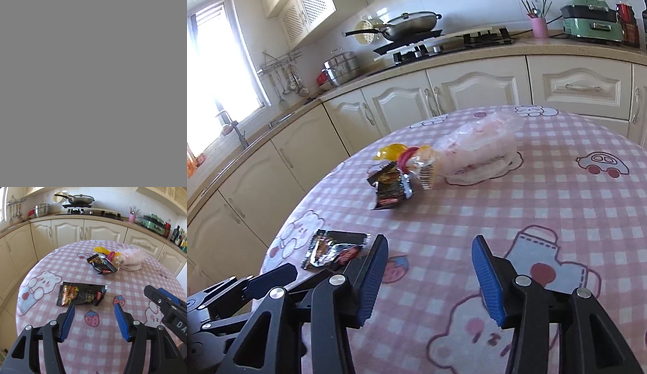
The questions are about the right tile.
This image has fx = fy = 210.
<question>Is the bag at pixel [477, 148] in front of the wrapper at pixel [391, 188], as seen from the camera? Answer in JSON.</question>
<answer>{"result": true}</answer>
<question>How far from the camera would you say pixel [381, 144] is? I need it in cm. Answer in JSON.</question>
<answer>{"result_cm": 39.6}</answer>
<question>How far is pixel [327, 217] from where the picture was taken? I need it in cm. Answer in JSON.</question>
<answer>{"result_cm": 27.5}</answer>
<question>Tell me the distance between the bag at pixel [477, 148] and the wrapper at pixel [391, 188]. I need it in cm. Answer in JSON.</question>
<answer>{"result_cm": 10.8}</answer>
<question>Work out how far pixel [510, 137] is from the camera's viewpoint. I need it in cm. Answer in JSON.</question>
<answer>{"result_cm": 21.0}</answer>
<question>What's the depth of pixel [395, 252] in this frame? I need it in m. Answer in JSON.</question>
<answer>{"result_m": 0.193}</answer>
